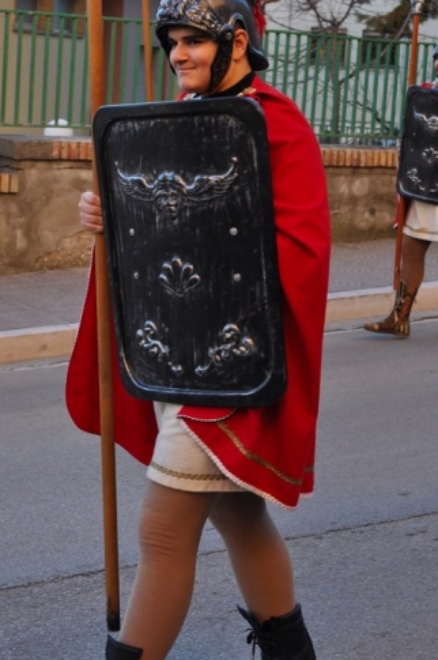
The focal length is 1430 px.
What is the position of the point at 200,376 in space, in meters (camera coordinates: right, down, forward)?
(-0.04, 0.11, 3.29)

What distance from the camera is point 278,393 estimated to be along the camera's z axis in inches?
128

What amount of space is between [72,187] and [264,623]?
855cm

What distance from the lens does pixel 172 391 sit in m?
3.35

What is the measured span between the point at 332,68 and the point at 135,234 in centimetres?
1057

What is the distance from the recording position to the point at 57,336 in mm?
9467

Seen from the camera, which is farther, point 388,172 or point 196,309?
point 388,172

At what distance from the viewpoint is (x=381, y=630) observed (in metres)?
4.31

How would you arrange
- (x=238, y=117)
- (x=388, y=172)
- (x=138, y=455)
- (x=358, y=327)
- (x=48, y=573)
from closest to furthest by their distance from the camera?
1. (x=238, y=117)
2. (x=138, y=455)
3. (x=48, y=573)
4. (x=358, y=327)
5. (x=388, y=172)

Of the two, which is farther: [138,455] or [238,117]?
[138,455]

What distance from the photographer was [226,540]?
360 cm

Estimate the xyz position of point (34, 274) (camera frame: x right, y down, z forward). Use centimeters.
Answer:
(-152, -46, 1178)

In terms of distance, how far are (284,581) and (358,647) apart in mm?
675

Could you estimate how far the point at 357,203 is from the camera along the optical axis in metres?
13.5

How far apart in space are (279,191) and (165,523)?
81 cm

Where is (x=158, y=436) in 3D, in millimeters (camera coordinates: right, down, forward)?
(-146, 255, 3451)

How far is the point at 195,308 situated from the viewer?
328 cm

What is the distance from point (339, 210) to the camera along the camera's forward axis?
44.0 ft

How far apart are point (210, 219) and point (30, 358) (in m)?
6.26

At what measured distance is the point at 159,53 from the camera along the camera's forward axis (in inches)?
518

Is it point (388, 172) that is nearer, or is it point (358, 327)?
point (358, 327)

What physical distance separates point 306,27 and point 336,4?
921 cm

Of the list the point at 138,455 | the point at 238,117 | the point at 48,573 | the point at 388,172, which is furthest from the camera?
the point at 388,172
